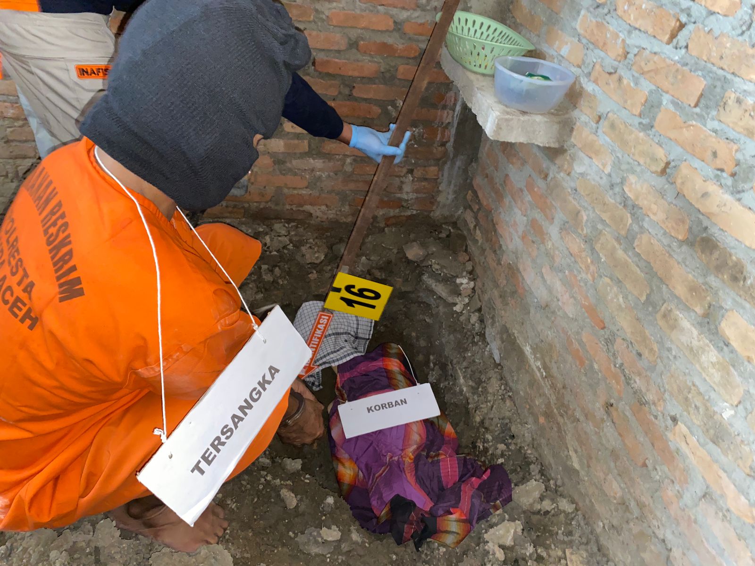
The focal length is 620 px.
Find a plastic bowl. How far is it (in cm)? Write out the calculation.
Location: (528, 87)
Edges: (495, 79), (568, 89)
Apparent size = √((568 − 495)² + (89 − 79)²) = 74 px
Real size ≈ 18.0 cm
Depth = focal length × real size ÷ apparent size = 620 × 18.0 ÷ 74 = 150.8 cm
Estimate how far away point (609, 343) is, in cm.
150.3
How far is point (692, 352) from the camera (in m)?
1.256
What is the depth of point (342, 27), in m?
1.946
